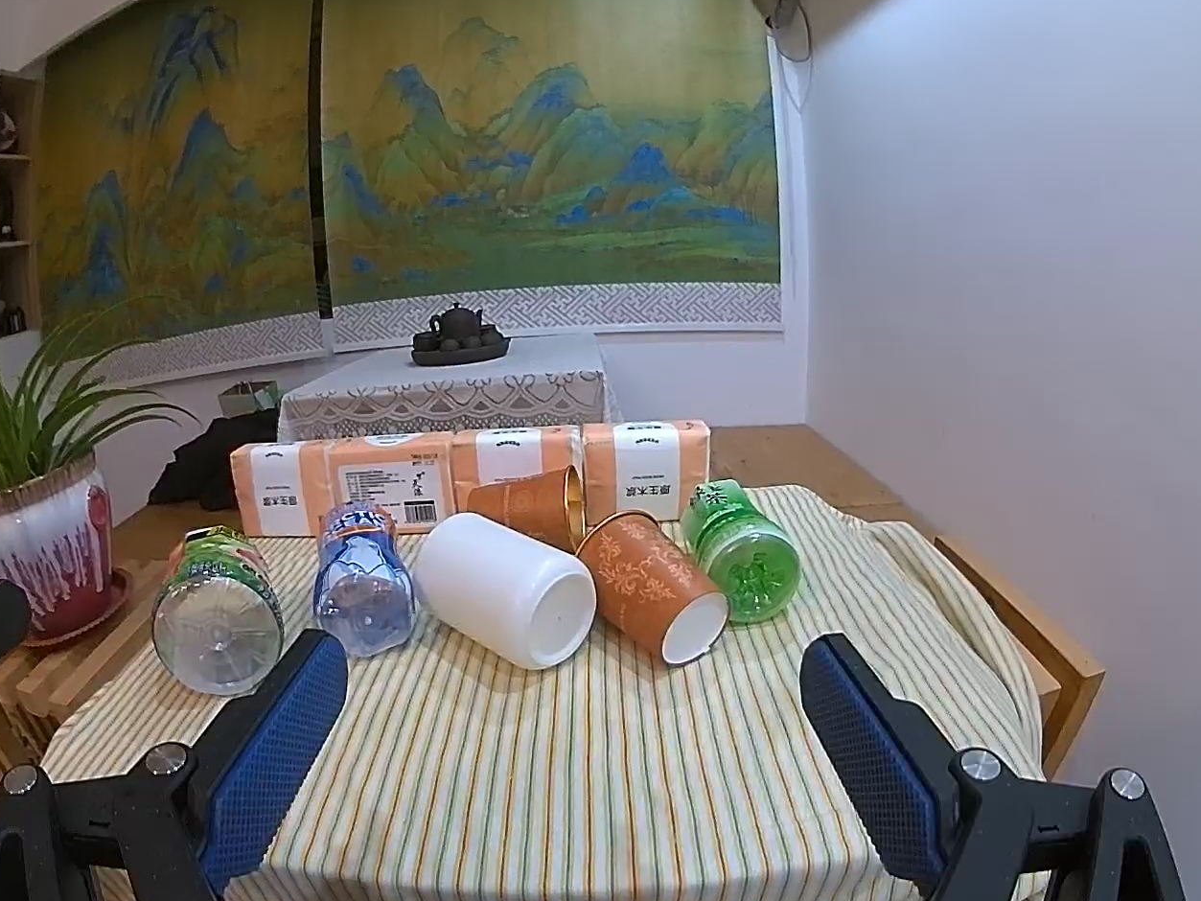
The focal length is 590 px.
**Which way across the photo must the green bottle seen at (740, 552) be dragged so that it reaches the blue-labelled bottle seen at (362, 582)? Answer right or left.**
left

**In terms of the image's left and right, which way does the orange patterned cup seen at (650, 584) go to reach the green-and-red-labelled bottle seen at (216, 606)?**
left

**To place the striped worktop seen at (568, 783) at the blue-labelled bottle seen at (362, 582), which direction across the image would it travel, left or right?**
left

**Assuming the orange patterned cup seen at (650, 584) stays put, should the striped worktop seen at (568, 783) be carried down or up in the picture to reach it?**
up

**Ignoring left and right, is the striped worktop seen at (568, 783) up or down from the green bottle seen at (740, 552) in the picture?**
down

